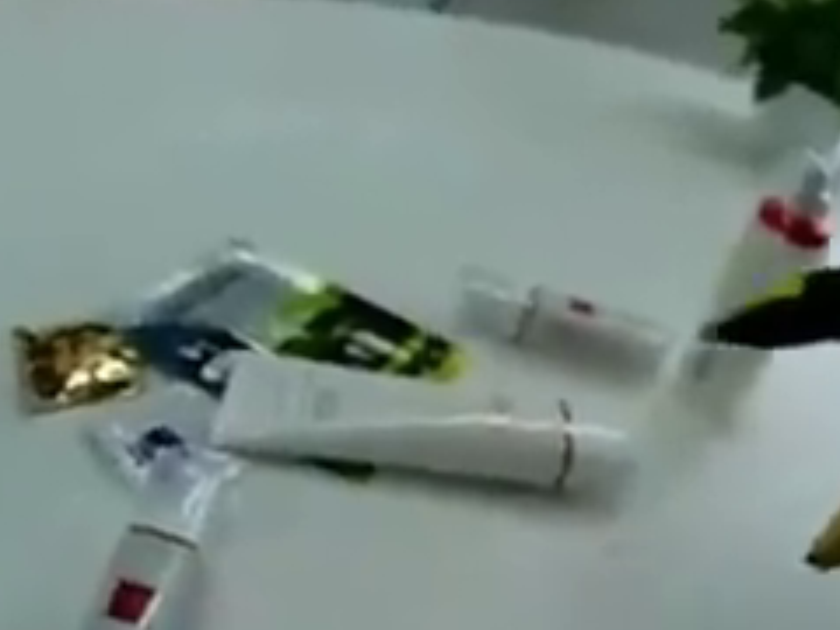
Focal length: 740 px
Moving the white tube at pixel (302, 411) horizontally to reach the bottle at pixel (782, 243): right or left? Right
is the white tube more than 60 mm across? No
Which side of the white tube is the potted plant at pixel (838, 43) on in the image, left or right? Right
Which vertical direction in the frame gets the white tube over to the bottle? Up
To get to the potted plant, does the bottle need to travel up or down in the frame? Up
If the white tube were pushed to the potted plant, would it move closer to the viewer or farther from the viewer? Farther
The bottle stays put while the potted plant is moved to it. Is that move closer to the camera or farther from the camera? Closer
